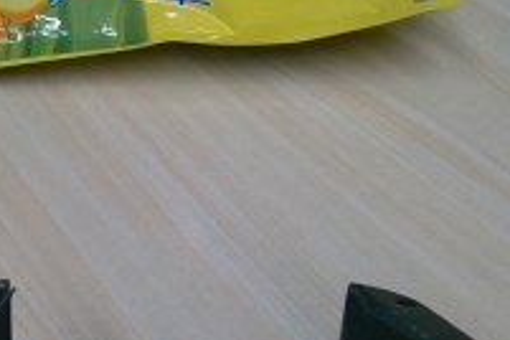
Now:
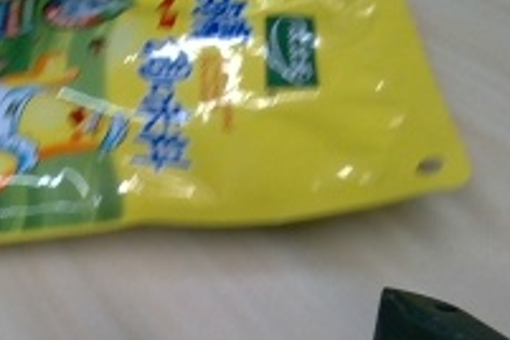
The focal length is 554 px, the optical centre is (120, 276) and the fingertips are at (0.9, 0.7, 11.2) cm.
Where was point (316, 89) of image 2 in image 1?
out of view
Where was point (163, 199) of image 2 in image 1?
[184, 27]
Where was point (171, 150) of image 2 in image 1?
out of view
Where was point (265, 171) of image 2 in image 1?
[276, 9]
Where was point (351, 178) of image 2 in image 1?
[354, 9]
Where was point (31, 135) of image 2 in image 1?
out of view
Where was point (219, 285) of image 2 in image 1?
[231, 106]
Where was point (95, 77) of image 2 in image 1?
out of view
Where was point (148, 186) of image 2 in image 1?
[171, 17]
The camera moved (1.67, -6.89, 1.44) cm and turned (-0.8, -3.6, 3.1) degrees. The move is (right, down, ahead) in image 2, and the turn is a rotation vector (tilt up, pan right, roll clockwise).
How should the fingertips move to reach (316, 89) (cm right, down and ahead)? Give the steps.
Same point in image 1: out of view, so can't triangulate
Depth ≈ 19.4 cm
Right of the camera = (x - centre x) · depth / focal length = (316 - 120) · 19.4 / 554 = 6.9 cm
Down from the camera = (y - centre y) · depth / focal length = (89 - 276) · 19.4 / 554 = -6.5 cm
Offset = (right, down, depth) - fingertips = (6.9, -6.5, 19.4) - (0.9, 0.7, 11.2) = (6.0, -7.2, 8.2) cm
Between the fingers? no
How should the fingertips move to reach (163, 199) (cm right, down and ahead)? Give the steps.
Same point in image 1: (184, 27)
Lens distortion: small
With the camera's turn undone = (184, 27) rotated by (0.8, 3.6, -3.1) degrees = (206, 11)
Shift in y = 11 - 199 = -188 px
Pixels from centre = 11 - 276 = -265 px
Depth = (focal length · move down - pixels from centre · move ahead) / shift = (554 · (-6.89) - (-265) · 1.44) / (-188) = (-3817.06 - (-381.6)) / (-188) = -3435.46 / (-188) = 18.3 cm
Right of the camera = (x - centre x) · depth / focal length = (163 - 120) · 18.3 / 554 = 1.4 cm
Down from the camera = (y - centre y) · depth / focal length = (199 - 276) · 18.3 / 554 = -2.5 cm
Offset = (right, down, depth) - fingertips = (1.4, -2.5, 18.3) - (0.9, 0.7, 11.2) = (0.5, -3.2, 7.1) cm
Between the fingers? no
